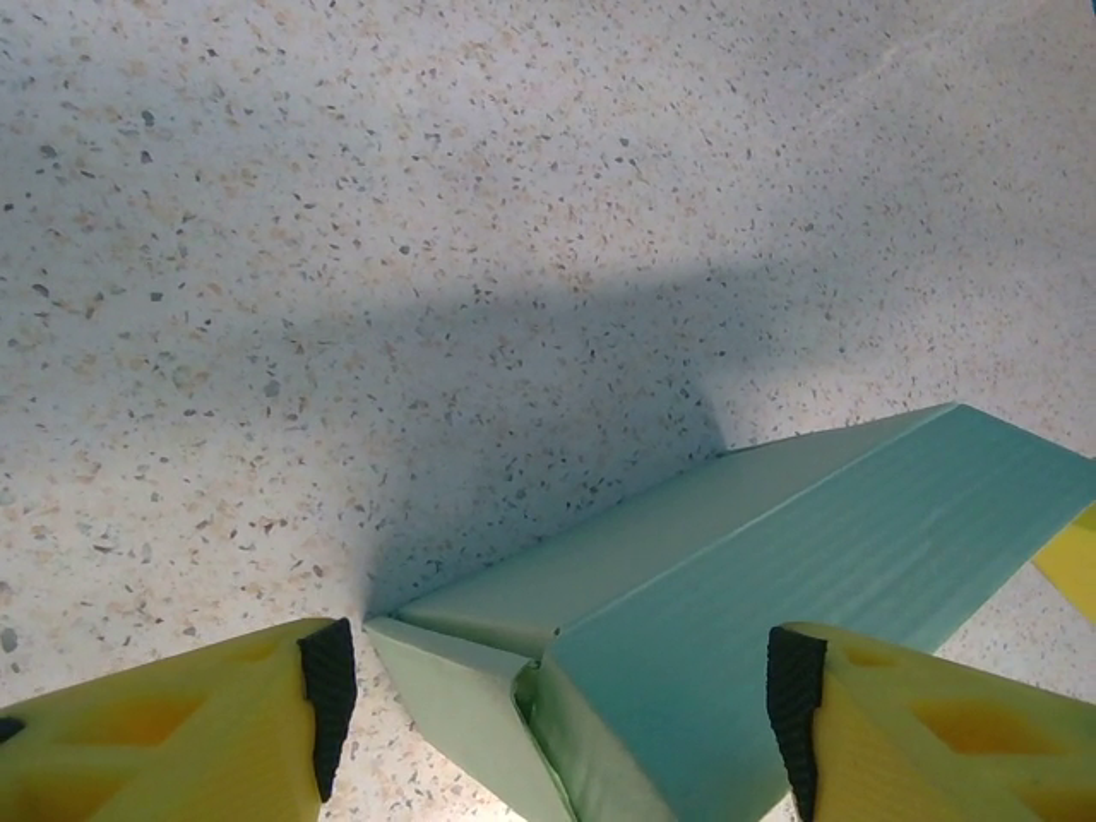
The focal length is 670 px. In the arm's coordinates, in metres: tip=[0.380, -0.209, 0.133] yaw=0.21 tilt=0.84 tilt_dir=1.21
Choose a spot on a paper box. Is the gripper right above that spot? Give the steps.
Paper box: at (588, 675)
Going straight down, the gripper lands at: (350, 598)
Error right in the picture ≈ 0.013 m
Error up in the picture ≈ -0.005 m
Picture right, in the arm's axes = (cos(yaw), sin(yaw)) = (cos(0.21), sin(0.21)) = (0.978, 0.208)
Picture up, in the arm's axes = (-sin(yaw), cos(yaw)) = (-0.208, 0.978)
Move = error right × picture right + error up × picture up = 0.013 × (0.978, 0.208) + (-0.005) × (-0.208, 0.978) = (0.014, -0.002) m
Goal = tip + move = (0.380, -0.209) + (0.014, -0.002) = (0.394, -0.211) m
Distance to move = √(0.014² + (-0.002)²) = 0.014 m
Lined up (within 0.02 m)? 0.014 < 0.02, so yes
